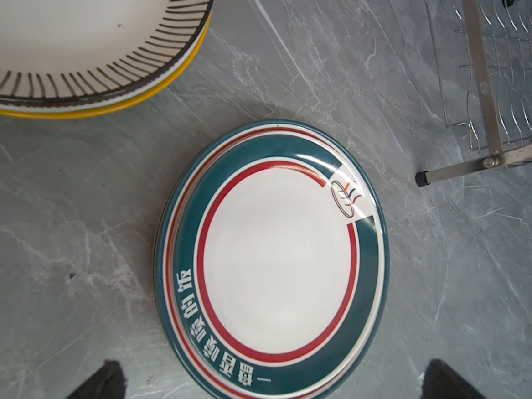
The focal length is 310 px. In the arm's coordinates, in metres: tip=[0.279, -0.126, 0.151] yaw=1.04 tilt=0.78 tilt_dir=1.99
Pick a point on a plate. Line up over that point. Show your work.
Plate: at (273, 257)
Going straight down, the gripper lands at: (189, 315)
Offset right in the picture ~ 0.066 m
Offset up in the picture ~ 0.032 m
Picture right, in the arm's axes = (cos(yaw), sin(yaw)) = (cos(1.04), sin(1.04)) = (0.506, 0.862)
Picture up, in the arm's axes = (-sin(yaw), cos(yaw)) = (-0.862, 0.506)
Move = offset right * picture right + offset up * picture up = 0.066 * (0.506, 0.862) + 0.032 * (-0.862, 0.506) = (0.006, 0.073) m
New position = tip + move = (0.279, -0.126) + (0.006, 0.073) = (0.285, -0.053) m
Distance to move = sqrt(0.006**2 + 0.073**2) = 0.073 m
Lined up to begin with (within 0.02 m)? 0.073 >= 0.02, so no
